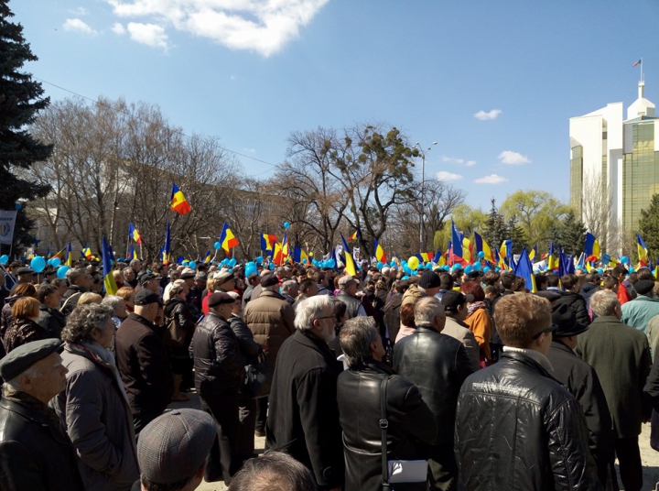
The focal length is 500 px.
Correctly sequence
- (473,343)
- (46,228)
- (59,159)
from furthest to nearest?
(46,228)
(59,159)
(473,343)

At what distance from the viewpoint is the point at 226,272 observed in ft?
20.9

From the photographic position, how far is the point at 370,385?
3131 millimetres

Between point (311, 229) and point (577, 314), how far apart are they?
127 feet

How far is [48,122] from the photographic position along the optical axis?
106 ft

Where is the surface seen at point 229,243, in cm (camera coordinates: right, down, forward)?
(-346, -8, 1738)

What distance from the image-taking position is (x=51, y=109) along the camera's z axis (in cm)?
3222

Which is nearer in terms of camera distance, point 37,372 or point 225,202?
point 37,372

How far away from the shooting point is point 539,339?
2.60 metres

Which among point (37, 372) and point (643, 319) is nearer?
point (37, 372)

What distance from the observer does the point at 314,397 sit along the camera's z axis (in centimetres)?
343

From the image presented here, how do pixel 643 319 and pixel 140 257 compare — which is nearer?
pixel 643 319

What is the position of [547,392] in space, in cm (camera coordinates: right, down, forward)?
(101, 68, 232)

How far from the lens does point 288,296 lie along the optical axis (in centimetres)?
795

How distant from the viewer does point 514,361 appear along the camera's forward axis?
8.34ft

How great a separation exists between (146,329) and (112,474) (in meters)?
1.60

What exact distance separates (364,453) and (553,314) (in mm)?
1682

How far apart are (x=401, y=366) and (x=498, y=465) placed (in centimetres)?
163

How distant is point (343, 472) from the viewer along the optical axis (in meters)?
3.47

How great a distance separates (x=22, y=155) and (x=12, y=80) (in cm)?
306

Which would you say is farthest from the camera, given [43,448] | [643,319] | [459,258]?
[459,258]

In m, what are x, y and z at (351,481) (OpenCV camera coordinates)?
(0.14, 1.53, 3.26)

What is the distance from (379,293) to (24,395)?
26.5ft
